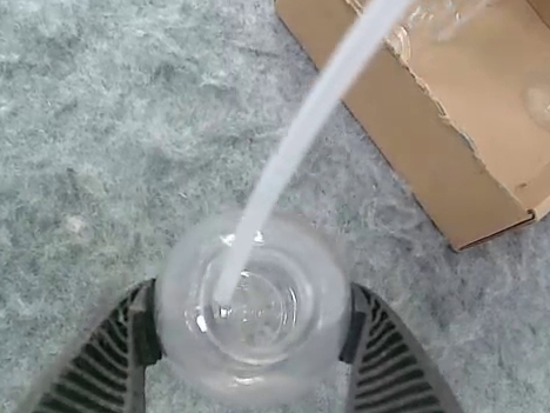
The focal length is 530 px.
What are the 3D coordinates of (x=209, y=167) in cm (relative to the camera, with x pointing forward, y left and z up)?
(26.4, 3.2, 1.9)

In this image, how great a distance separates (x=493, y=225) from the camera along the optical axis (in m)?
0.262

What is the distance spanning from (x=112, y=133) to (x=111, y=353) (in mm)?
166

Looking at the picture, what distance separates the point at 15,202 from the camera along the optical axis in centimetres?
23.3

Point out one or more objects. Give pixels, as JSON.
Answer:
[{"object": "clear bottle", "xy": [289, 348]}]

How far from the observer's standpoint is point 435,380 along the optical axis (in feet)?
0.332

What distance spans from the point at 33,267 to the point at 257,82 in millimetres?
151

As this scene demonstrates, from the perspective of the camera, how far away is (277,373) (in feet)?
0.402

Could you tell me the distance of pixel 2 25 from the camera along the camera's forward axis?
0.856 ft

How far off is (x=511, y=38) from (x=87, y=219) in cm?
30.0

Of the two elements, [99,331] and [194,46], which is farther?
[194,46]

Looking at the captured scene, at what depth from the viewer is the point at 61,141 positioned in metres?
0.247

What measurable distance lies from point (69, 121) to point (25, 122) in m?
0.019

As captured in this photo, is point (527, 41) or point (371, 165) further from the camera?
point (527, 41)

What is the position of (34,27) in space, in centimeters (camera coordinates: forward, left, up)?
(26.6, 11.8, 8.8)

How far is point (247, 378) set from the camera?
122mm

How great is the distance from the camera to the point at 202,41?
0.297 metres

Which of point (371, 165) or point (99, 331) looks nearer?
point (99, 331)
